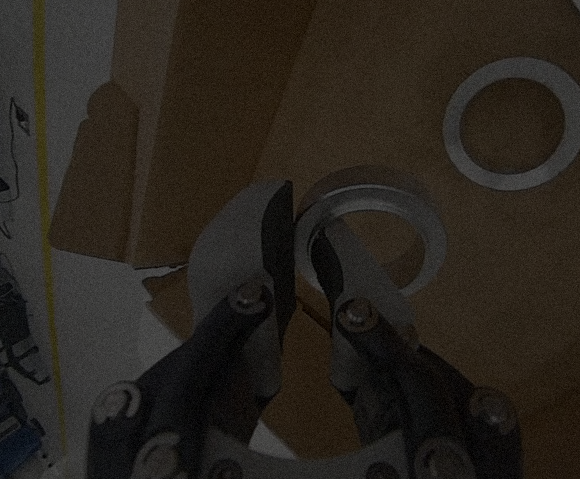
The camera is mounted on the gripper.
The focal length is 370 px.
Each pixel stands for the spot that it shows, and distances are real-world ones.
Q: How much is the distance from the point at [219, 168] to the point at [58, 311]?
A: ~114.8 in
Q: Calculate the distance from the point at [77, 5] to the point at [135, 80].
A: ~54.6 in
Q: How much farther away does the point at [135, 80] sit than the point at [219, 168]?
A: ~5.7 in
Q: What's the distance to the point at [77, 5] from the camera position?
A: ~52.8 in
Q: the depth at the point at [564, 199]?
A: ~5.5 in
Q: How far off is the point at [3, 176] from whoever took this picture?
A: ~89.7 in
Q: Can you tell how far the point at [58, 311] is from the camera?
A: ~102.8 in
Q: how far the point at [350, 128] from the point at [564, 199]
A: ~3.8 in
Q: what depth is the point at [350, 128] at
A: ~7.1 in
